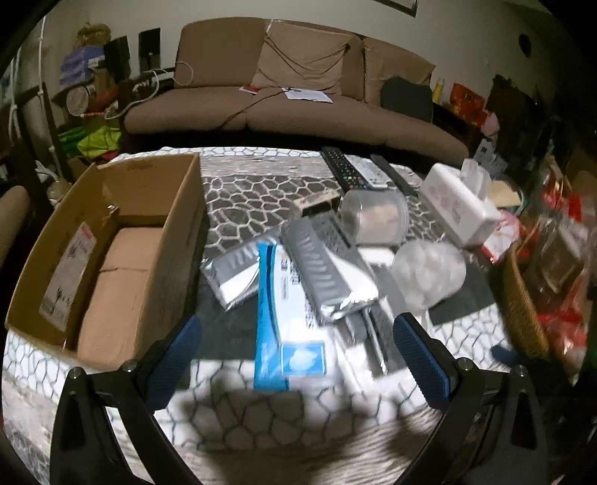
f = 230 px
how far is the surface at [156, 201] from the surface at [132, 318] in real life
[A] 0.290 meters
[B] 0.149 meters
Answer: B
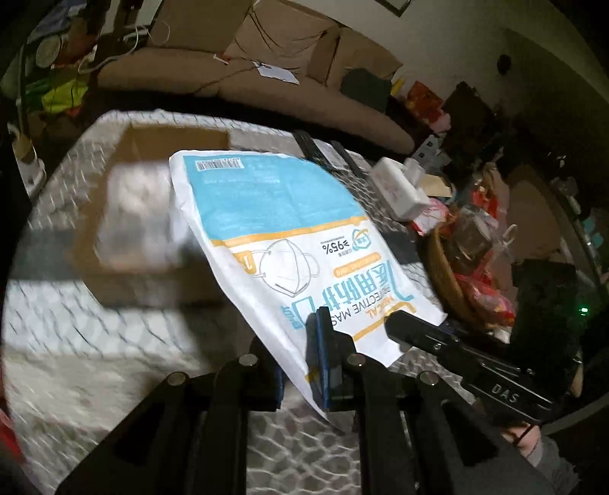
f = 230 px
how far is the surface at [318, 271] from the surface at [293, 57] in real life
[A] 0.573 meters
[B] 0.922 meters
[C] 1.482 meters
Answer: C
